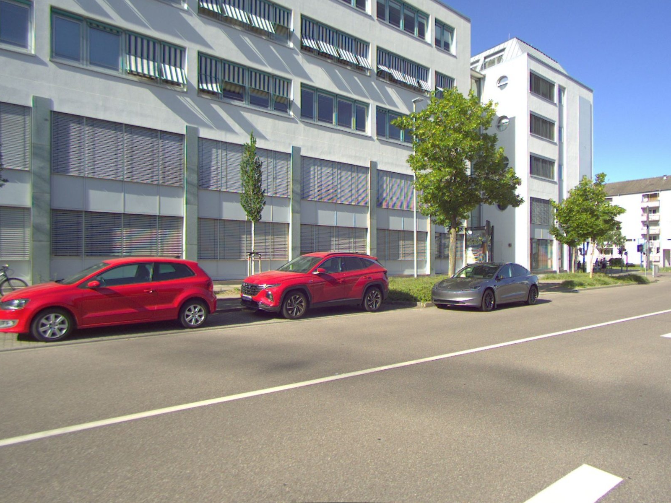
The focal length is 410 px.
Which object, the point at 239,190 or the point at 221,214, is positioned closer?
the point at 239,190

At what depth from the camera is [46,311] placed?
7.31m

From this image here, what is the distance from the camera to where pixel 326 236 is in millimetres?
23277

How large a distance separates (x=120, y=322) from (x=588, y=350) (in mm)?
8453

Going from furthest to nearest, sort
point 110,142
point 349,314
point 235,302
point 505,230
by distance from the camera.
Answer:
point 505,230 > point 110,142 > point 235,302 > point 349,314

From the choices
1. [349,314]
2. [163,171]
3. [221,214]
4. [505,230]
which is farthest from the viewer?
[505,230]

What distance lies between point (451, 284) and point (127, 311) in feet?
28.4

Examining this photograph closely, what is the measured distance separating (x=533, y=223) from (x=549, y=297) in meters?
23.1

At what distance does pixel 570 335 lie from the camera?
26.1ft

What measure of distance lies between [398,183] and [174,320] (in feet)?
63.6

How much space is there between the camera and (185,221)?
1833 centimetres

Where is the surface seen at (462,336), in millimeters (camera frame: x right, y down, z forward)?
(2385, 1540, 7689)

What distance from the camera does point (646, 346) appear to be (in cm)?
710

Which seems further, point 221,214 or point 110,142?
point 221,214

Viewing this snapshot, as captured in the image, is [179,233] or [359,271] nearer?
[359,271]

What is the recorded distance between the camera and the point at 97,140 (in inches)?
648

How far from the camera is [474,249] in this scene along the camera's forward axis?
1838cm

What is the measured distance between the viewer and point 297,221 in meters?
21.8

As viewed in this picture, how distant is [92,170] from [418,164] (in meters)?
12.7

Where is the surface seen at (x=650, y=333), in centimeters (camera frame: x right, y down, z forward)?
(633, 157, 816)

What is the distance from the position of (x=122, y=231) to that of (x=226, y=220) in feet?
14.7

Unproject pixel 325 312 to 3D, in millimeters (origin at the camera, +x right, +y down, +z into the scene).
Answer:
(-260, 1596, 11124)

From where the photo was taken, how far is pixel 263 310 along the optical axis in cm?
1137
